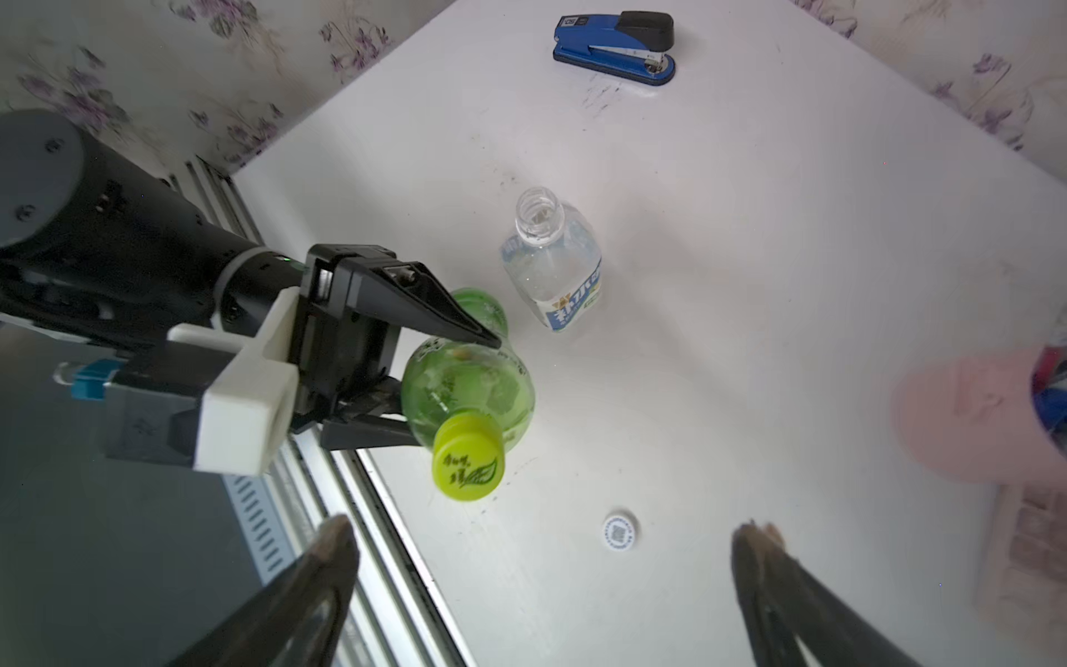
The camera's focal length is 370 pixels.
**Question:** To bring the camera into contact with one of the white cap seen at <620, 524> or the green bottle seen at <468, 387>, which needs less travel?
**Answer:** The green bottle.

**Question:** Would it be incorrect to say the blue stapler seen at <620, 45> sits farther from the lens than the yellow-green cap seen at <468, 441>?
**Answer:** No.

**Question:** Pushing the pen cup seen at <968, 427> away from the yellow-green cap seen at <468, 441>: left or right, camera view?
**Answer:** Right.

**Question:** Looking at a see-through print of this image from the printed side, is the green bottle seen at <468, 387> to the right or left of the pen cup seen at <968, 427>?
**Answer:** Left.

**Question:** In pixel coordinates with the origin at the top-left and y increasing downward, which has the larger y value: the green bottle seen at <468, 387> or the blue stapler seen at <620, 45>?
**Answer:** The green bottle.

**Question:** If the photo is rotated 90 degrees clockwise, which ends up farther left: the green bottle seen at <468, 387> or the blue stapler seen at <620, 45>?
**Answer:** The green bottle.

